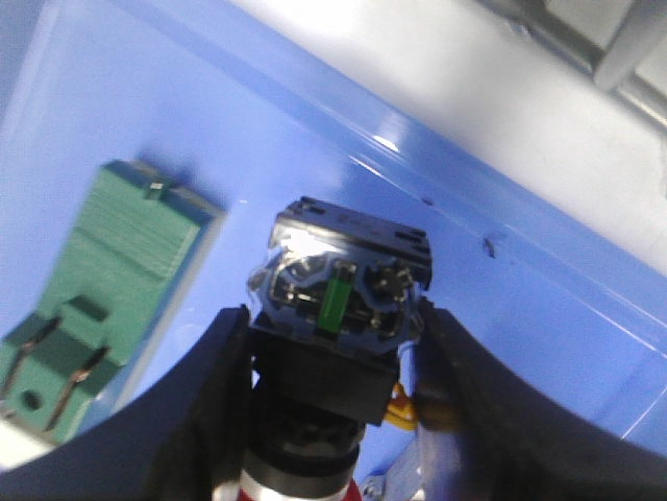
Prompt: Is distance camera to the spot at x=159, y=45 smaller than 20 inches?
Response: yep

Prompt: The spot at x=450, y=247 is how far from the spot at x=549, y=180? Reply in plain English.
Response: The distance separating the spot at x=549, y=180 and the spot at x=450, y=247 is roughly 1.8 inches.

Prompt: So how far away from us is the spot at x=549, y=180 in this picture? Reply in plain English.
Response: The spot at x=549, y=180 appears at a camera distance of 7.7 inches.

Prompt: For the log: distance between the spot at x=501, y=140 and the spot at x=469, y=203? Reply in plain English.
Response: As the crow flies, the spot at x=501, y=140 to the spot at x=469, y=203 is 1.4 inches.

